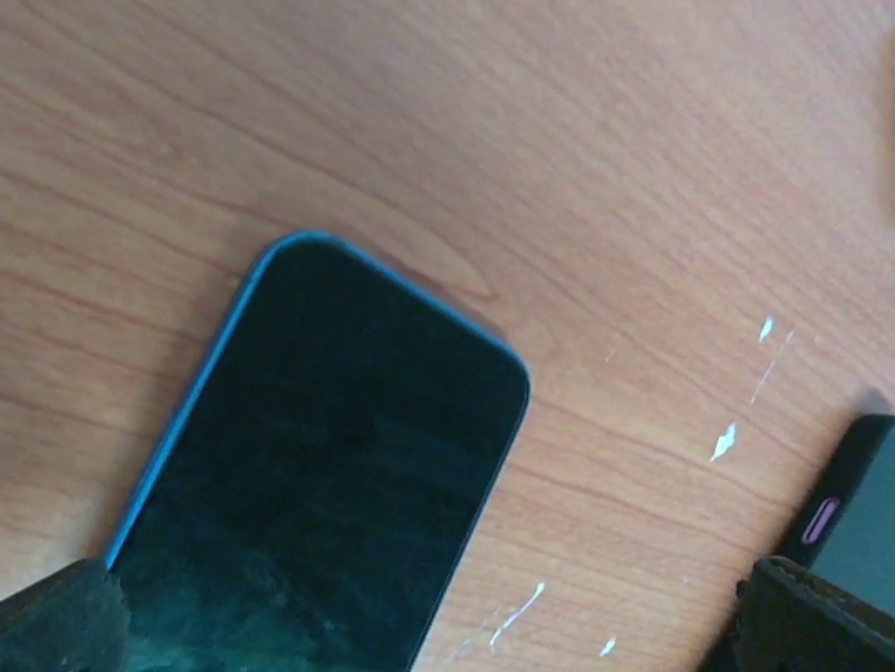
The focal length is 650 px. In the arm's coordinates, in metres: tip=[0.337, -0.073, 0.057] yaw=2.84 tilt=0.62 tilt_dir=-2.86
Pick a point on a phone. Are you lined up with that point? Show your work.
Phone: at (324, 466)
Where the gripper would land if lowered straight down: (322, 514)
Error right in the picture ~ 0.000 m
Error up in the picture ~ 0.009 m
Picture right, in the arm's axes = (cos(yaw), sin(yaw)) = (cos(2.84), sin(2.84)) = (-0.955, 0.297)
Picture up, in the arm's axes = (-sin(yaw), cos(yaw)) = (-0.297, -0.955)
Move = error right * picture right + error up * picture up = 0.000 * (-0.955, 0.297) + 0.009 * (-0.297, -0.955) = (-0.003, -0.009) m
Goal = tip + move = (0.337, -0.073) + (-0.003, -0.009) = (0.334, -0.082) m
Length of the move = sqrt((-0.003)**2 + (-0.009)**2) = 0.009 m
Lined up (within 0.02 m)? 0.009 < 0.02, so yes
